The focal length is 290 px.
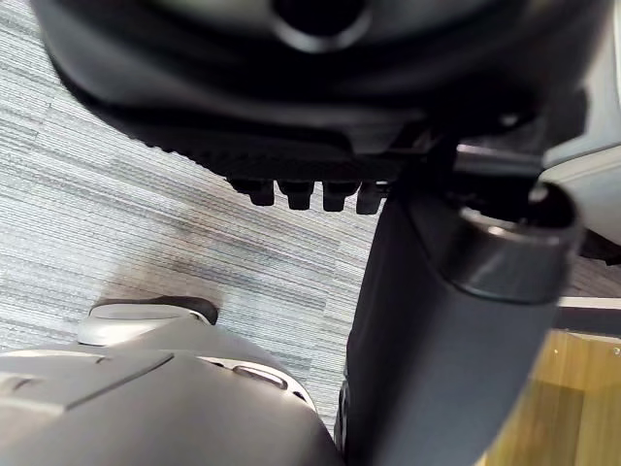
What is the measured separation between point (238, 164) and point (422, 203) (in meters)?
0.042

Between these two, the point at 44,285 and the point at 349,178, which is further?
the point at 44,285

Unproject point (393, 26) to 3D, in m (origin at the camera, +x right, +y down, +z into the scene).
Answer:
(0.008, -0.026, 0.034)

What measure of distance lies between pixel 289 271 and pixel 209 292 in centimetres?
14.5

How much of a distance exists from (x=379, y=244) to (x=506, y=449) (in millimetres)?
482

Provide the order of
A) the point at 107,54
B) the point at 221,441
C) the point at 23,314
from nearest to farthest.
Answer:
the point at 107,54 < the point at 221,441 < the point at 23,314

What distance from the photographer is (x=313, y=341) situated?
55.6cm

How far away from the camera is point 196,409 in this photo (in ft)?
0.217

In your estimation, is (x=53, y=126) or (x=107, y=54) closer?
(x=107, y=54)

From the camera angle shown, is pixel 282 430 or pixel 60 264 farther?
pixel 60 264

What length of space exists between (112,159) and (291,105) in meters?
0.538

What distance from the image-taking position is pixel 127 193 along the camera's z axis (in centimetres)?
46.1

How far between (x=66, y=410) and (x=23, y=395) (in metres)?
0.014

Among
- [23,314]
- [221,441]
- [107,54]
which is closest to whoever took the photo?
[107,54]

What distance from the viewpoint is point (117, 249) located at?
17.88 inches

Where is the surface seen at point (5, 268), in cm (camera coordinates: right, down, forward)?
(-45.7, 2.8, 40.7)

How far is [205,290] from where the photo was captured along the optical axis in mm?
494

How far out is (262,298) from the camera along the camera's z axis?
0.525 metres

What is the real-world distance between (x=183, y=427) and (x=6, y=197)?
568 millimetres

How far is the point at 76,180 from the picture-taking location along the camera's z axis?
43.9cm

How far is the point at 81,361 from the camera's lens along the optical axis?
9.4 centimetres

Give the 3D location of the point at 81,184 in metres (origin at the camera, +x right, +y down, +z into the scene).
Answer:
(-0.371, -0.098, 0.441)

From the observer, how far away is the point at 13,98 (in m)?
0.414
